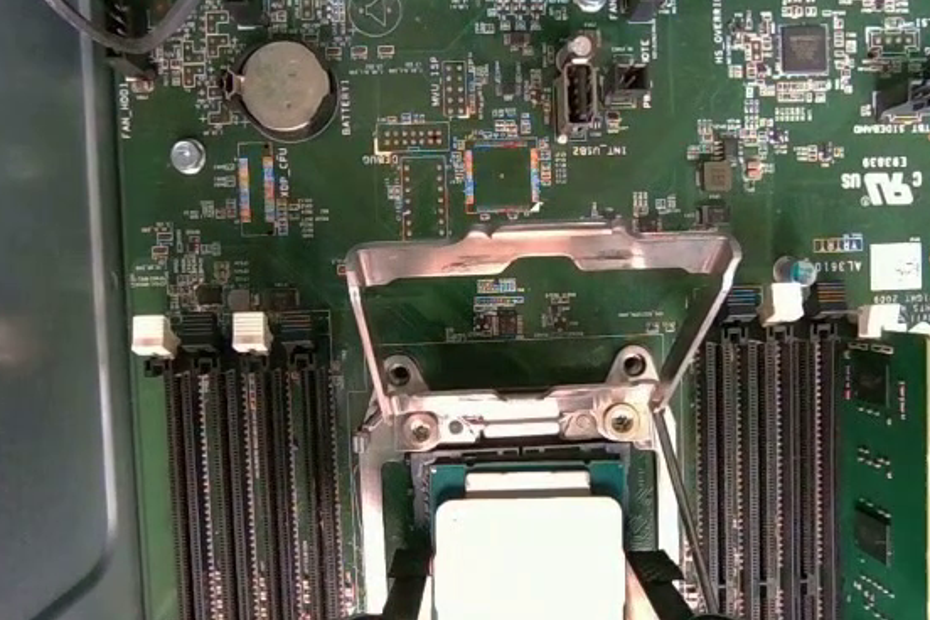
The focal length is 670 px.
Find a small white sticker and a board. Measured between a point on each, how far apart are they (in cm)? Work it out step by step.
Small white sticker: pixel (892, 261), depth ≈ 16.2 cm
Board: pixel (753, 138), depth ≈ 16.0 cm
Offset across the image ≈ 4.6 cm
Depth offset = 16.2 - 16.0 = 0.2 cm
Distance = √(offset across the image² + depth offset²) = √(4.6² + 0.2²) = 4.6 cm
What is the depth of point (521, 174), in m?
0.157
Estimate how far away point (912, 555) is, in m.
0.135
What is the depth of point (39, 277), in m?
0.128
